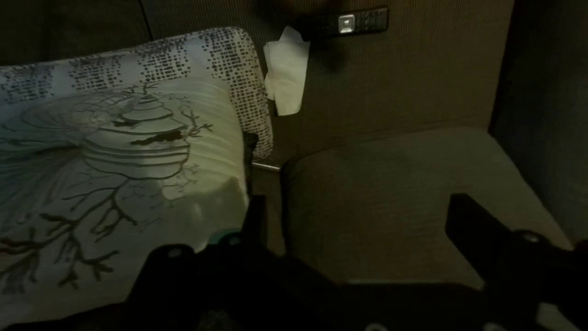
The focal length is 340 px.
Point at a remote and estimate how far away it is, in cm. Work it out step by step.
Location: (374, 19)
Opposite edges: (295, 29), (388, 18)
Span in the image = sqrt((388 - 295)^2 + (29 - 18)^2) = 94 px
Real span: about 20.9 cm
Distance from the camera = focal length * real span / span in the image = 340 * 20.9 / 94 = 75.6 cm
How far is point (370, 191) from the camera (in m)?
0.768
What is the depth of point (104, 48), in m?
0.718
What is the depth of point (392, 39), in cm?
77.7
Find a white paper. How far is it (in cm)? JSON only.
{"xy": [289, 73], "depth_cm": 77.3}
